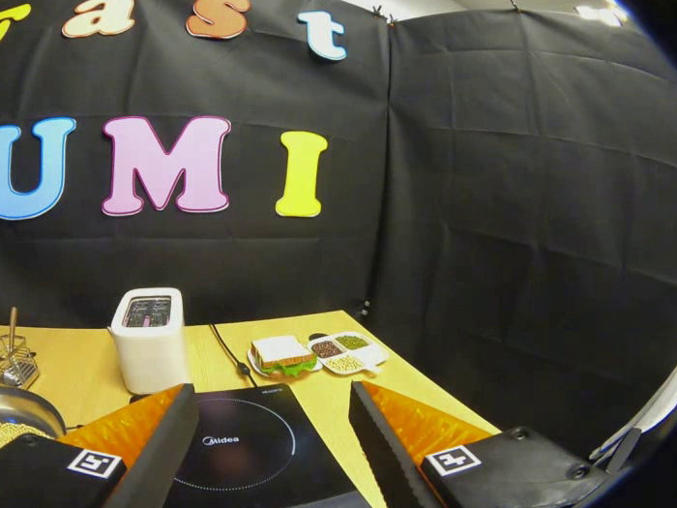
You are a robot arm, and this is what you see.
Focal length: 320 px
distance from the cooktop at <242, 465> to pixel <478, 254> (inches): 38
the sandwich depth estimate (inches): 24
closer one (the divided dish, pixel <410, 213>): divided dish
